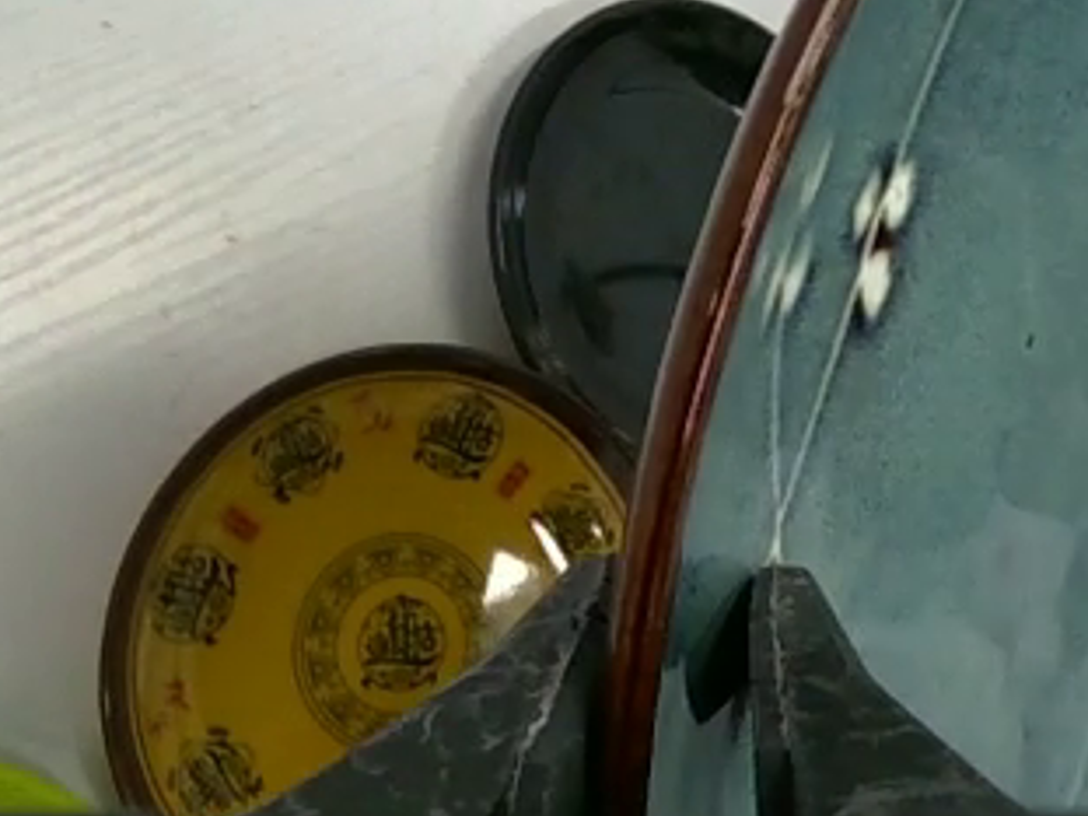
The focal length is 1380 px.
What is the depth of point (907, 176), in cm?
14.9
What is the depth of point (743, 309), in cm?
11.3
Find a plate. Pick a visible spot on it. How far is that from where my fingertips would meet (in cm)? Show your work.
Where the fingertips would meet: at (690, 595), depth ≈ 14.9 cm
Plate: at (365, 523), depth ≈ 33.8 cm
Ahead = object depth − fingertip depth = 33.8 − 14.9 = 18.9 cm
Right of the fingertips ≈ -8.7 cm
Down from the fingertips ≈ 0.4 cm
Distance = √(ahead² + right² + down²) = √(18.9² + (-8.7)² + 0.4²) = 20.8 cm
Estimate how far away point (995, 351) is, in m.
0.183
